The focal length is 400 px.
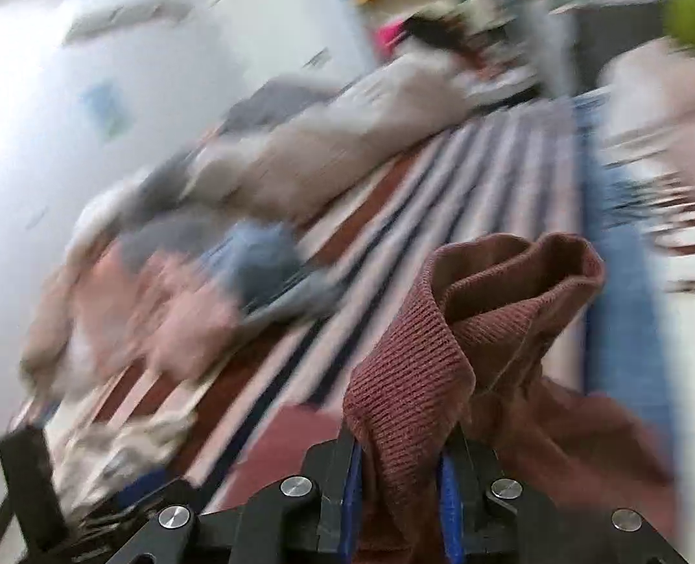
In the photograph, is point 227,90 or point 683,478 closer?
point 683,478

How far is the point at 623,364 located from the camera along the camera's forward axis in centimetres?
27.3

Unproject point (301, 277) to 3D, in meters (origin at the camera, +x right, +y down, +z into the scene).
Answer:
(-0.066, -0.007, 0.565)

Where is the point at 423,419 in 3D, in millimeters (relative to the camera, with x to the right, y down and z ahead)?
(19, 34, 95)

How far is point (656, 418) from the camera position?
21.8 centimetres

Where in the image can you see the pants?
[468,336]

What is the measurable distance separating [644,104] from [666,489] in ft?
2.103

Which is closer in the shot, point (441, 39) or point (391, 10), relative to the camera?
point (441, 39)

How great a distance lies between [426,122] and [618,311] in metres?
0.854

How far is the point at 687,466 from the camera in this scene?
175 millimetres

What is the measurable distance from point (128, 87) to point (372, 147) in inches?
96.28

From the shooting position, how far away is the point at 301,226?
2.899ft

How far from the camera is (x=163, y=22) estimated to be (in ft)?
8.418

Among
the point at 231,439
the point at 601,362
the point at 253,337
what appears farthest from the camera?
the point at 253,337

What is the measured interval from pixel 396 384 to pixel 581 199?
54.8 cm

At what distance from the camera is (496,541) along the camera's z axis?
0.205 feet

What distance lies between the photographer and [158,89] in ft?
8.491

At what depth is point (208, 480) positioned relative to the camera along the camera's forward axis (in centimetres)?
37.1
